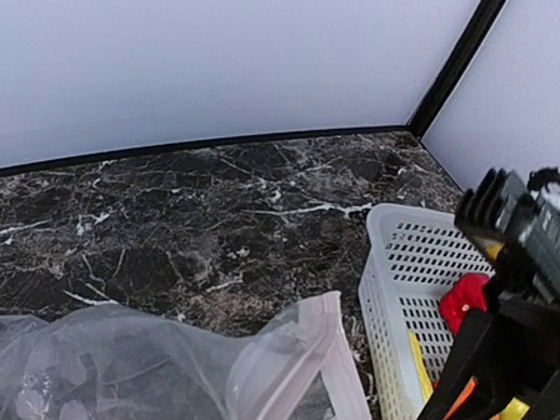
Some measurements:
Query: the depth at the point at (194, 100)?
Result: The camera is 0.537 m from the point at (194, 100).
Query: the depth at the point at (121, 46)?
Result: The camera is 0.426 m from the point at (121, 46).
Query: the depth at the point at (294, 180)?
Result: The camera is 0.575 m from the point at (294, 180).
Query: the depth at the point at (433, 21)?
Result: The camera is 0.641 m from the point at (433, 21).
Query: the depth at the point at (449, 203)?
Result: The camera is 0.677 m from the point at (449, 203).
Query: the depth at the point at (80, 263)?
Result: The camera is 0.387 m from the point at (80, 263).
